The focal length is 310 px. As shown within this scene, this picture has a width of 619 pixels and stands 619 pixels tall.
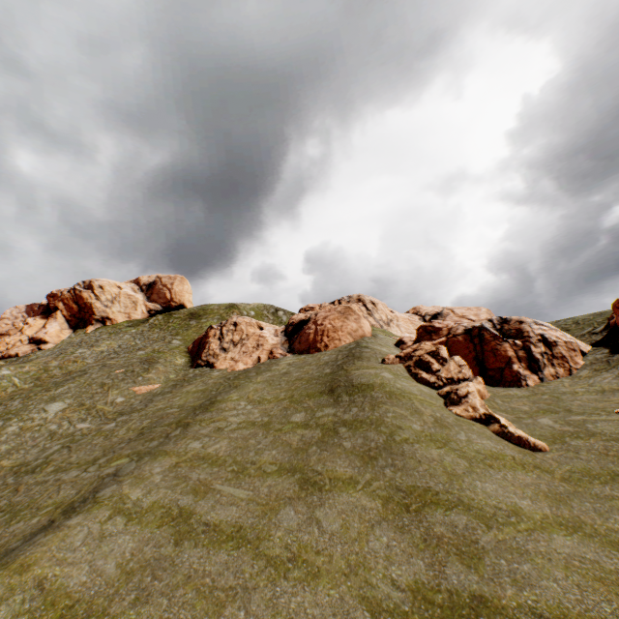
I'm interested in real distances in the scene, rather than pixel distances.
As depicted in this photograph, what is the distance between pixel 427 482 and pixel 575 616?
15.8 ft

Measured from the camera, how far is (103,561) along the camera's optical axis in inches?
361

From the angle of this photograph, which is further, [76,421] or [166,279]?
[166,279]

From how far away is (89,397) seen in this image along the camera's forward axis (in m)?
28.4

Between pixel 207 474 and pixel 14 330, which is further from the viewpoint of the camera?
pixel 14 330

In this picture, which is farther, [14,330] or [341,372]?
[14,330]

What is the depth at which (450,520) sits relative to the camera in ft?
31.2

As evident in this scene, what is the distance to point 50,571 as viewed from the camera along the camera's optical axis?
879cm

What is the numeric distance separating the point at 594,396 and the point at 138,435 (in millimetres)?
27318

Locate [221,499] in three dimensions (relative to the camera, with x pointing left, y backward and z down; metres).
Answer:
(3.25, -11.38, 6.98)

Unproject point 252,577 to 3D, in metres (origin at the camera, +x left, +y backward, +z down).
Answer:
(1.50, -8.22, 7.13)

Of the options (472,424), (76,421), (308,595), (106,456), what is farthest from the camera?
(76,421)

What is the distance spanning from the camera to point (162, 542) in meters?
9.72

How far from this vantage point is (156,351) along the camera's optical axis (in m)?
41.7

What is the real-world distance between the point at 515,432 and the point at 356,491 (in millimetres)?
8251

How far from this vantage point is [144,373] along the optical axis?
33.6 metres

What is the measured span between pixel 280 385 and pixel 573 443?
1649 centimetres

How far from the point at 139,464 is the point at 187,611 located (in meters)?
8.63

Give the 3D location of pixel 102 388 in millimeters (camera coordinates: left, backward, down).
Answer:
(20183, -30109, 7668)

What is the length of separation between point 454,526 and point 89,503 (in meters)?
13.3

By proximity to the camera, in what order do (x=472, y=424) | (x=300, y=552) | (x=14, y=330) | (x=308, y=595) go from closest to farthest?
(x=308, y=595) < (x=300, y=552) < (x=472, y=424) < (x=14, y=330)

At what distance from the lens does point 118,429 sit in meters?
21.0

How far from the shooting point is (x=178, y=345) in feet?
145
